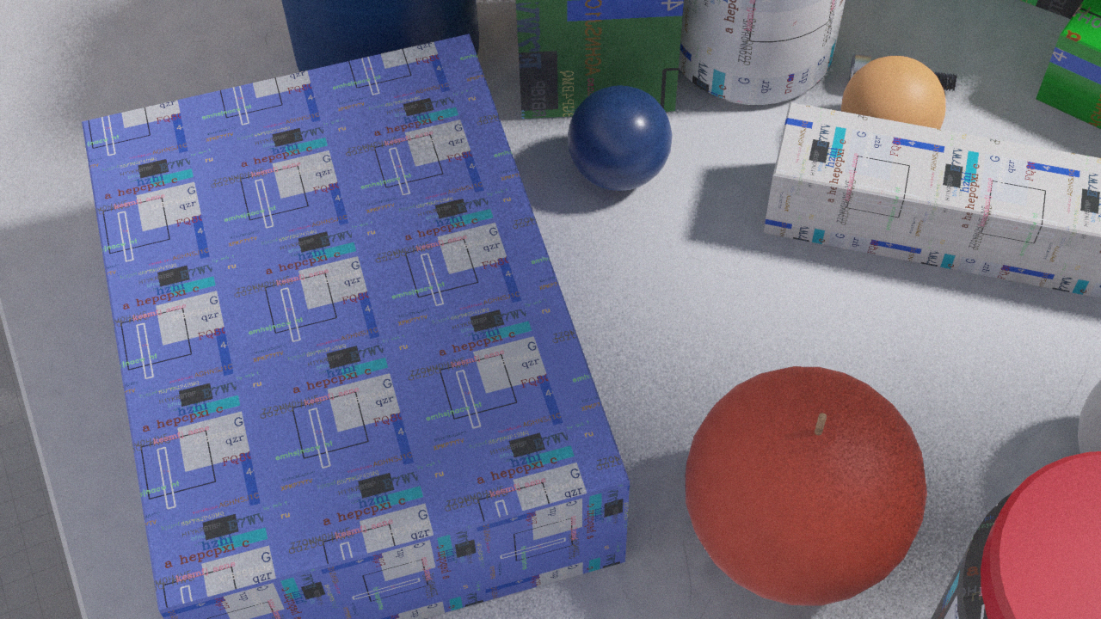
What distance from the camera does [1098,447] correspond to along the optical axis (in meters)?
0.526

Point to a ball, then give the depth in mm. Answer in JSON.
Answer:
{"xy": [896, 92], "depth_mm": 610}

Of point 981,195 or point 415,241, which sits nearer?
point 415,241

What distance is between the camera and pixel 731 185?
0.637 metres

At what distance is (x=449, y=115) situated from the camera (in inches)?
22.65

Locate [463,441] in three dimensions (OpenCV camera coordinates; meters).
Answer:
(-0.029, 0.044, 0.498)

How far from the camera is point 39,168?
25.57 inches

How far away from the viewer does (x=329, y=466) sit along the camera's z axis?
1.620 ft

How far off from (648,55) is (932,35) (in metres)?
0.144

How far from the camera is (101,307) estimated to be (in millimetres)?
609

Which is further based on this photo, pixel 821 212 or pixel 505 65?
pixel 505 65

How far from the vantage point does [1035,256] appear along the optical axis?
591mm

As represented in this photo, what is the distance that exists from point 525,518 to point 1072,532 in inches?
6.84

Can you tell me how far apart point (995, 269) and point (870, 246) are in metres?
0.050

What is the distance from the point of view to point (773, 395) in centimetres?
49.9

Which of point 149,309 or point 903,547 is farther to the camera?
point 149,309

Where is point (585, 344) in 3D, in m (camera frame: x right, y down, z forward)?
(0.014, 0.014, 0.595)

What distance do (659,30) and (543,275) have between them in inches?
5.50
